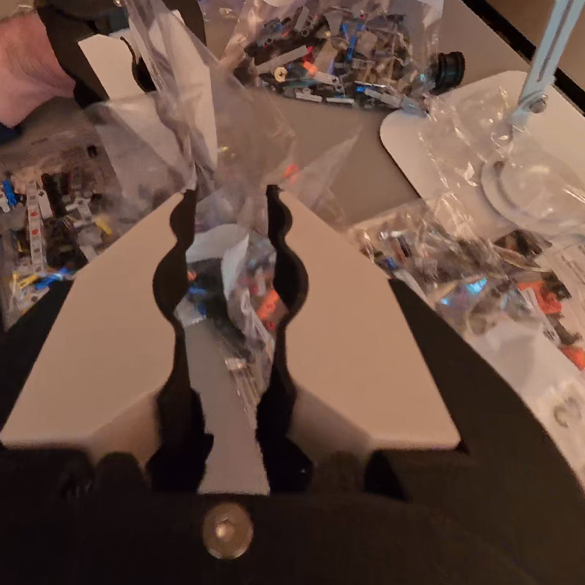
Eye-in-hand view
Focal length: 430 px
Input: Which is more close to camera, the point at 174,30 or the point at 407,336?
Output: the point at 407,336
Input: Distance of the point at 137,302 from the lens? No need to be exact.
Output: about 8 cm
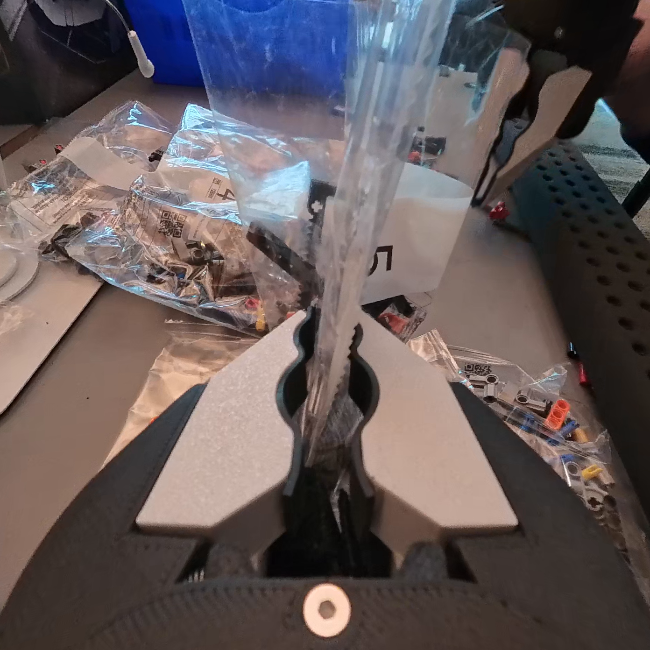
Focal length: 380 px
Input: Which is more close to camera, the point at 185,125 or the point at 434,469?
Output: the point at 434,469
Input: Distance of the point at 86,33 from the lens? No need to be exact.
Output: about 49 cm
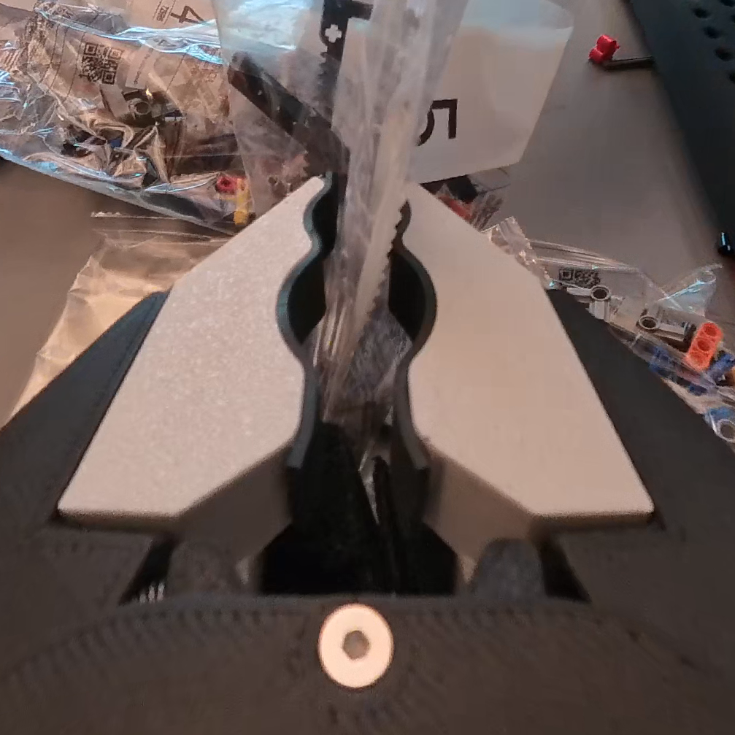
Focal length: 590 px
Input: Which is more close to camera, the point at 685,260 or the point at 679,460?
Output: the point at 679,460
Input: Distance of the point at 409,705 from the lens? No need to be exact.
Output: about 5 cm
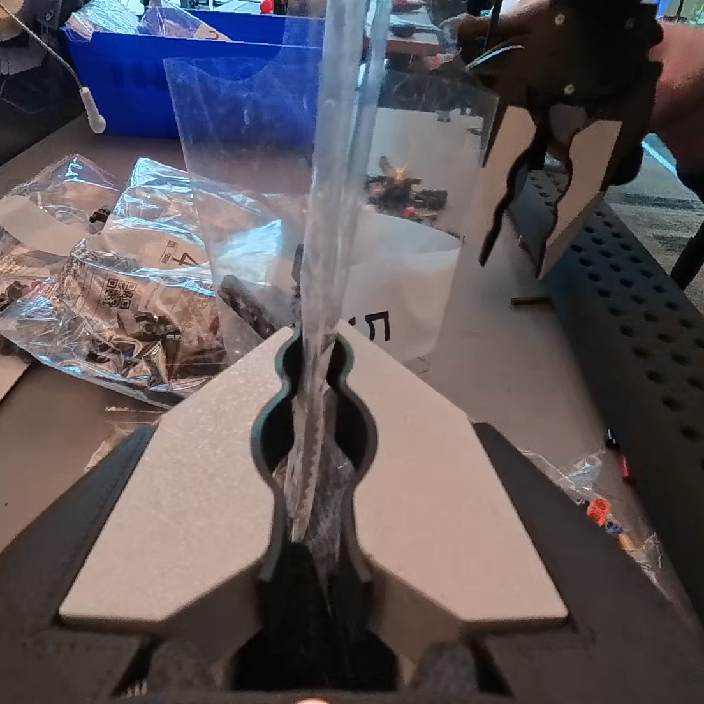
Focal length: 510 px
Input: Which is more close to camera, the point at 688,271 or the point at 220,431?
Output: the point at 220,431
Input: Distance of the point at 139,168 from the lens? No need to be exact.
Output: about 41 cm
